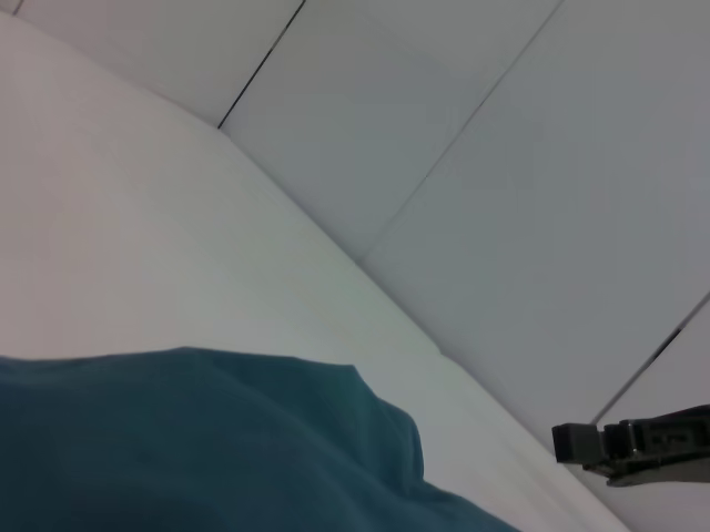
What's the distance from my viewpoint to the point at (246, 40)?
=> 43.4 in.
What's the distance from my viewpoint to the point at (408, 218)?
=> 38.1 in.
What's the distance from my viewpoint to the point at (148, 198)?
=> 23.7 in.
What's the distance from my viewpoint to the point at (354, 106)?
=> 41.2 in.
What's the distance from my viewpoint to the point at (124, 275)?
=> 17.3 in.
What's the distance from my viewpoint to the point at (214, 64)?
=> 43.0 in.
